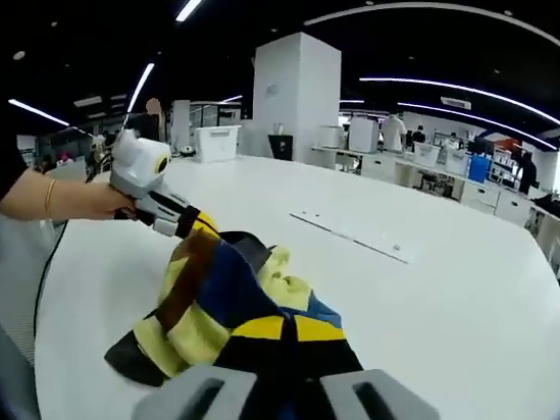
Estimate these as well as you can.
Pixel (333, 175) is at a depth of 94.7 cm.
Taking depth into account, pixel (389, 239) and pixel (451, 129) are 654.1 cm apart.
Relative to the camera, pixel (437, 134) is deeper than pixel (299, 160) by 183.7 cm.
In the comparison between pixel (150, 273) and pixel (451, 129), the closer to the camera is pixel (150, 273).
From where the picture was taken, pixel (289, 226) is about 44.5 cm away.
